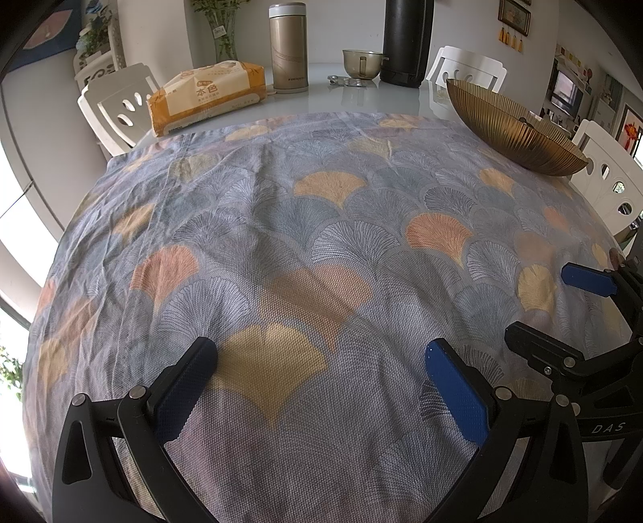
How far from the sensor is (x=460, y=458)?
0.07 metres

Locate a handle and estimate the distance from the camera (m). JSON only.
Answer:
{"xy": [362, 63], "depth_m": 0.438}

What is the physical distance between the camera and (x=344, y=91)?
1.305 feet

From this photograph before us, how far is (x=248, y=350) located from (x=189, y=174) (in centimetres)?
18.5

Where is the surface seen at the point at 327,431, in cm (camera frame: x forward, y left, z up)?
(8.9, -0.4, -7.0)

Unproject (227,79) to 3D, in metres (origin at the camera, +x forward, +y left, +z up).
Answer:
(0.286, 0.143, 0.297)

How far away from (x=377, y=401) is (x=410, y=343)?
0.03m

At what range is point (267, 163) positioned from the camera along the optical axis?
210 millimetres

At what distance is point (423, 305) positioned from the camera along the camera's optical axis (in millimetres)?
125

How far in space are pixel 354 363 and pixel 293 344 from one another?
0.03 metres

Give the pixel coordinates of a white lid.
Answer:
[287, 10]

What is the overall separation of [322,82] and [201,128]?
12.99 inches

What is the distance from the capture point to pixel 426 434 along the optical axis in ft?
0.28

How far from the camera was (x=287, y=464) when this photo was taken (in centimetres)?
8.0

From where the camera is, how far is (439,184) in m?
0.20

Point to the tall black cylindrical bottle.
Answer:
(408, 40)

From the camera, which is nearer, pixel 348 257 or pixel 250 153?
pixel 348 257

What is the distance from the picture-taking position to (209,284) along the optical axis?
132mm

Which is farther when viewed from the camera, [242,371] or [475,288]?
[475,288]

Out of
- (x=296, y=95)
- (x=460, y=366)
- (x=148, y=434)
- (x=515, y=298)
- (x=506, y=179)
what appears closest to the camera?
(x=148, y=434)
